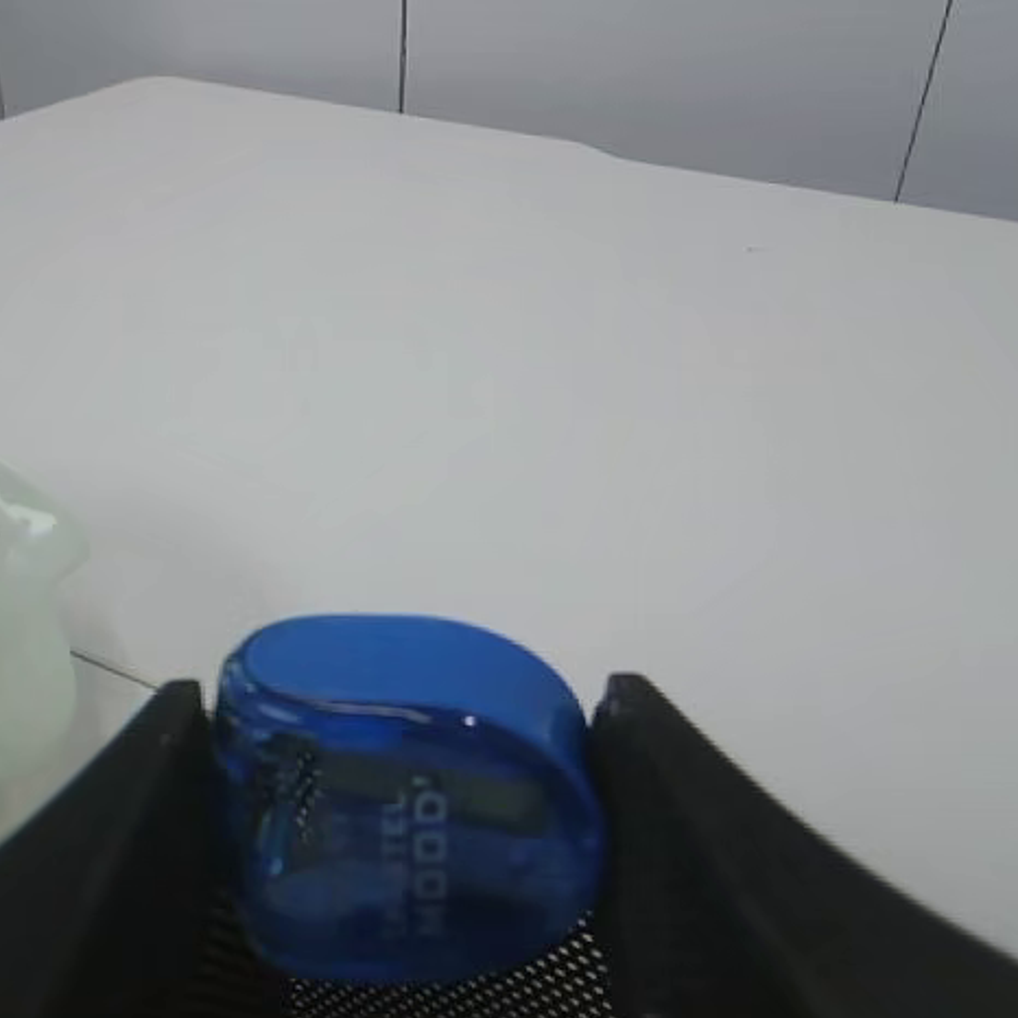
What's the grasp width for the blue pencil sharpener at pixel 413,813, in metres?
Best guess: 0.037 metres.

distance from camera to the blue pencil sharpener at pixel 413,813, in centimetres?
Somewhere near 10.5 centimetres.

